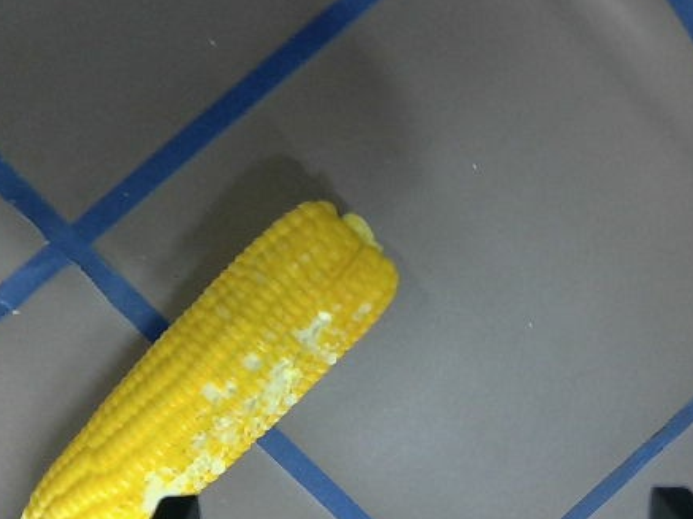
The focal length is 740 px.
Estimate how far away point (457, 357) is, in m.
0.307
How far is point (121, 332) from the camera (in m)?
0.278
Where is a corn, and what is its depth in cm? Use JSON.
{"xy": [311, 286], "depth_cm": 24.2}
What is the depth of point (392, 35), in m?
0.276
